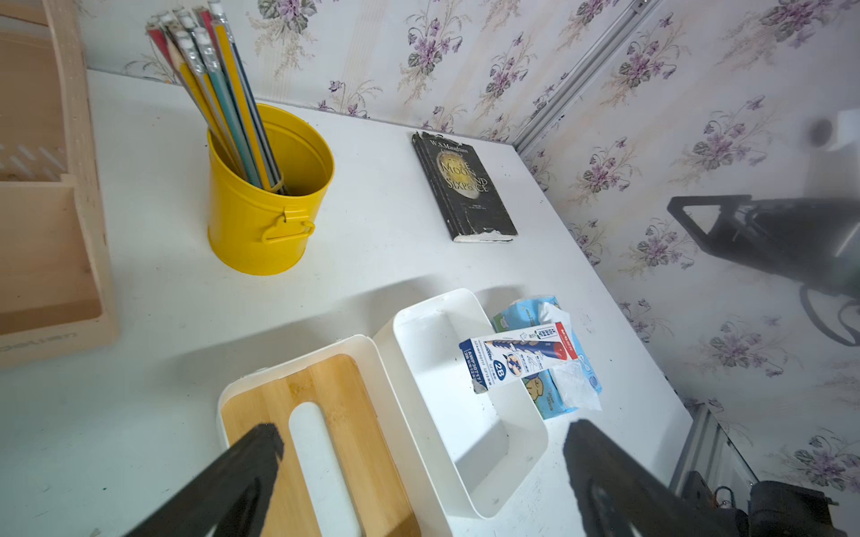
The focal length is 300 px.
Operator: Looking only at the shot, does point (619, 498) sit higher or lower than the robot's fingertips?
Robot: Lower
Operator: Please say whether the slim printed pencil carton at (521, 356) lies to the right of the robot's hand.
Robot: Yes
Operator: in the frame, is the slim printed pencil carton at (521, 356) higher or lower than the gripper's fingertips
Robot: Higher
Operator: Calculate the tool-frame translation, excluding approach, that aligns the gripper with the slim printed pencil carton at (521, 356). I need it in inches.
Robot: 4.1 in to the right; 5.6 in down
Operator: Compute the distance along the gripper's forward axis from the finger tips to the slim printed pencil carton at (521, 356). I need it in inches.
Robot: Approx. 7.4 in
